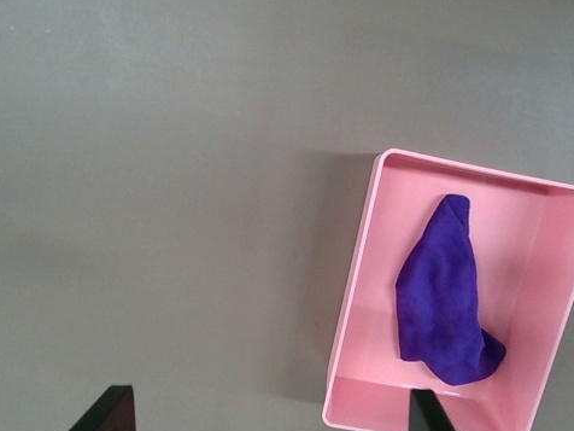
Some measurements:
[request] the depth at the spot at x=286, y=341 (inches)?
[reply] around 24.2 in
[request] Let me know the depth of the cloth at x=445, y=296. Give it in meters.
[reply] around 0.566 m
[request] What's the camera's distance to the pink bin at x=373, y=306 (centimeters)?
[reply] around 60.0 cm
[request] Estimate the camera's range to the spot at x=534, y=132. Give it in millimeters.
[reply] around 551 mm
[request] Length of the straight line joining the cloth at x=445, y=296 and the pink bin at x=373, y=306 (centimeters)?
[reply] around 9.2 cm
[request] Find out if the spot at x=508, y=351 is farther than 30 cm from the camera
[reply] yes
